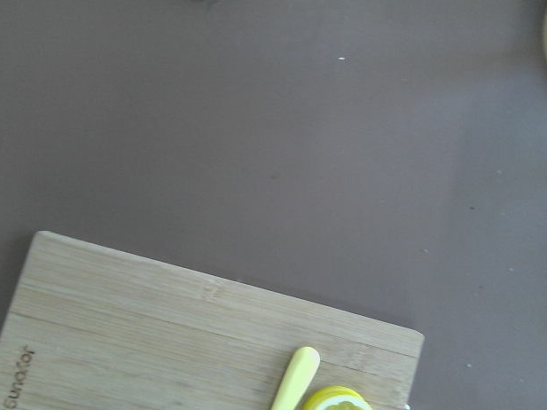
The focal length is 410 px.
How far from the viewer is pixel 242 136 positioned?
0.353 meters

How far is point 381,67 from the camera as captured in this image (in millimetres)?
373

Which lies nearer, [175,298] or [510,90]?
[175,298]

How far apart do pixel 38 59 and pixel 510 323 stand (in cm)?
47.2

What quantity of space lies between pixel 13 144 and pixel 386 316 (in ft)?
1.128

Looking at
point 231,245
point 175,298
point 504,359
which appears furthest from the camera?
point 504,359

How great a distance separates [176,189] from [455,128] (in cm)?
25.9

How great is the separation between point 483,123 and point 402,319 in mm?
197

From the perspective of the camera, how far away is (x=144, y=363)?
1.054 ft

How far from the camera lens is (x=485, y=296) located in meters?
0.377

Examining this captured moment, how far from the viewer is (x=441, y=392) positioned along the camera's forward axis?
366mm

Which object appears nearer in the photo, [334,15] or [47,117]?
[47,117]

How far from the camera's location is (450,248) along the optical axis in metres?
0.374

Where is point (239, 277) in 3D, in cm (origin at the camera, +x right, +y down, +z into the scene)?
(-2.9, 6.1, 34.7)

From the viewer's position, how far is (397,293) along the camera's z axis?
14.37 inches

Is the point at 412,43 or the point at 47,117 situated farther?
the point at 412,43

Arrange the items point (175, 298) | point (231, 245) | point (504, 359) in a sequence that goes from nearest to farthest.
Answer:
point (175, 298) < point (231, 245) < point (504, 359)

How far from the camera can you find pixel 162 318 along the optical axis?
0.323m

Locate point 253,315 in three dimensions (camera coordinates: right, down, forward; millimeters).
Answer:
(-16, 89, 330)

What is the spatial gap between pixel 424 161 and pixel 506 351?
0.628 ft

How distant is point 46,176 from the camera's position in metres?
0.331

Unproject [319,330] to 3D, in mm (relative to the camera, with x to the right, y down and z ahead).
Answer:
(38, 102, 335)

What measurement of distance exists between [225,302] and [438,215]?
0.206m
